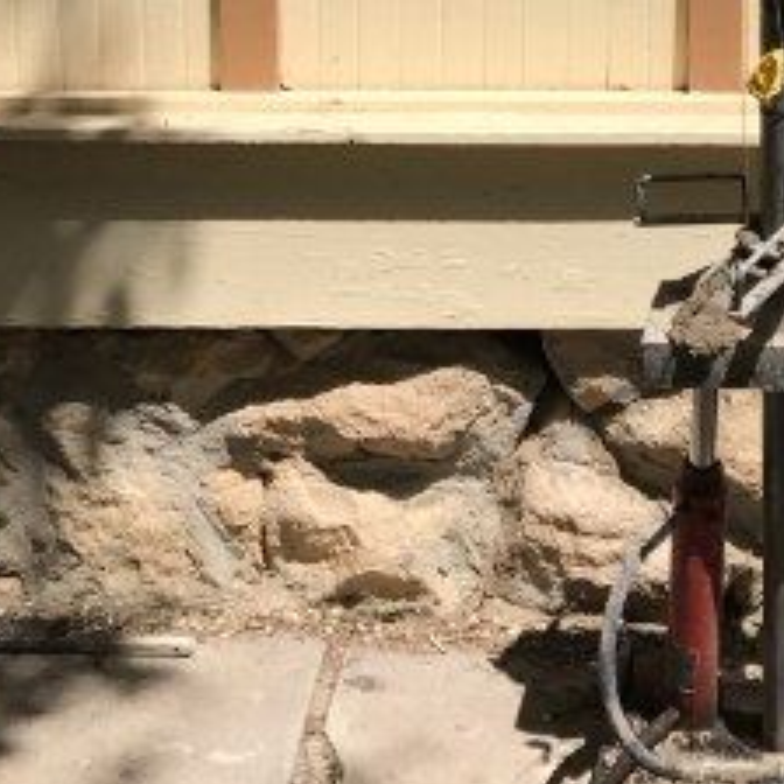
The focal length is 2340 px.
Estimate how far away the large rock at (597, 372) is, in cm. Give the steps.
Edges: (545, 358), (639, 358)
Physical size ≈ 19.1 cm
Size in the image = 639 − 545 = 94 px
Distance from the camera = focal length × physical size / size in the image = 2340 × 19.1 / 94 = 475.5 cm
